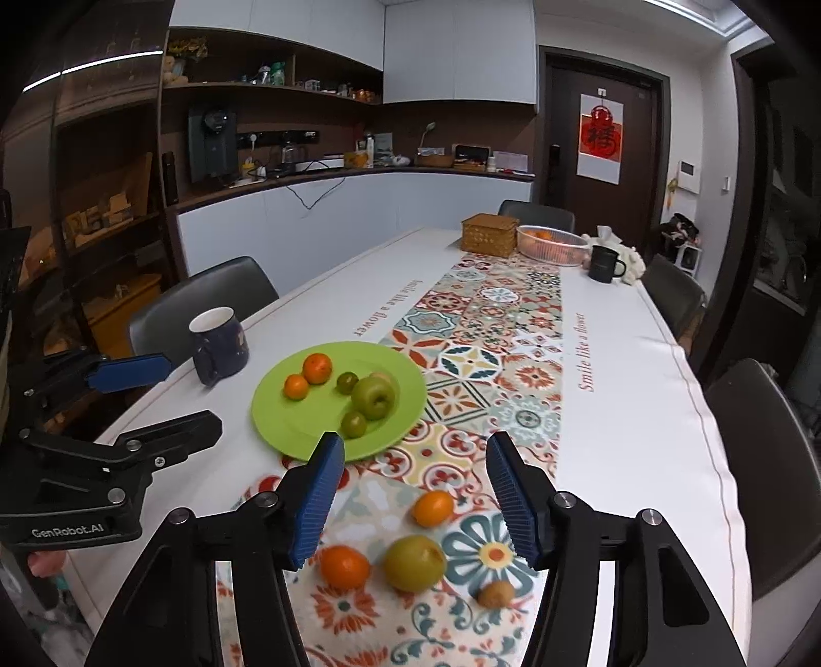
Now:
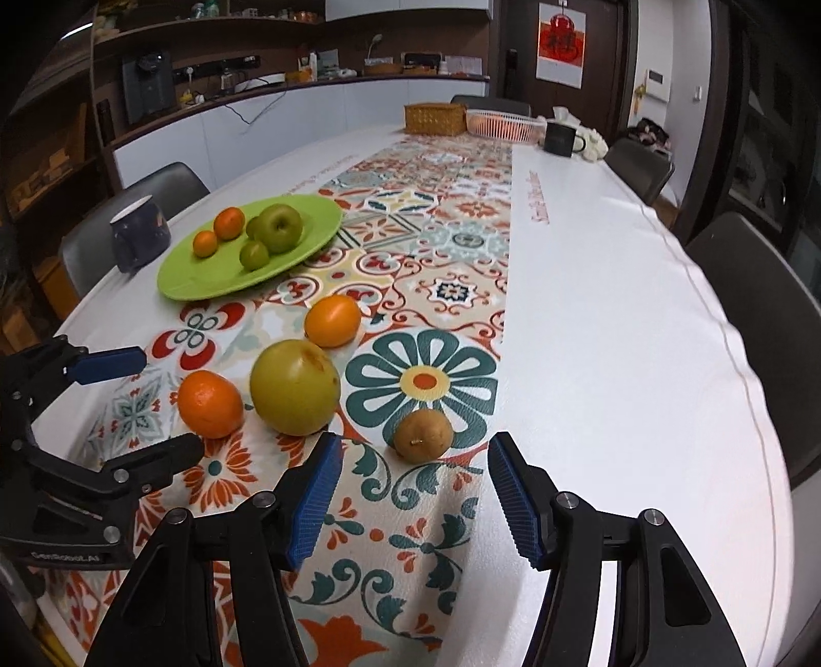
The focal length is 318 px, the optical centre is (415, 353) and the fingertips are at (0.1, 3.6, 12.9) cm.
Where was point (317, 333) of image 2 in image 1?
[424, 520]
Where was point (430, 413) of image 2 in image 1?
[499, 578]
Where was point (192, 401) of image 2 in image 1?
[339, 570]
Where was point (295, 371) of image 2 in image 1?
[422, 560]
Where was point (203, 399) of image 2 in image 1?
[348, 567]
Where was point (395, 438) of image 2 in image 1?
[478, 594]
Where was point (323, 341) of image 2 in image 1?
[427, 524]
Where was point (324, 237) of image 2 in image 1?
[415, 415]
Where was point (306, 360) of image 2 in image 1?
[430, 554]
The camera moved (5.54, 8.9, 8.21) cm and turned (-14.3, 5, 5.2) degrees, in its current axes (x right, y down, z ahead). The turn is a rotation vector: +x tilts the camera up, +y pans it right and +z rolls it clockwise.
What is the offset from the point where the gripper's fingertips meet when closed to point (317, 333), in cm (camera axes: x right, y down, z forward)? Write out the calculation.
In image 1: (424, 520)
Lens distortion: too large to triangulate
Estimated depth ≈ 18.8 cm
Right of the camera ≈ -6.0 cm
Down from the camera ≈ -1.2 cm
Offset = (right, down, depth) - fingertips = (-6.0, -1.2, 18.8) - (0.1, 3.6, 12.9) = (-6.1, -4.8, 5.9) cm
Between the fingers? no
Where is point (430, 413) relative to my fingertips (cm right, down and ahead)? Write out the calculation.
In image 1: (499, 578)
Lens distortion: too large to triangulate
Estimated depth ≈ 14.6 cm
Right of the camera = (x - centre x) × depth / focal length = (430 - 415) × 14.6 / 318 = 0.7 cm
Down from the camera = (y - centre y) × depth / focal length = (413 - 353) × 14.6 / 318 = 2.8 cm
Offset = (right, down, depth) - fingertips = (0.7, 2.8, 14.6) - (0.1, 3.6, 12.9) = (0.6, -0.8, 1.7) cm
Between the fingers? no
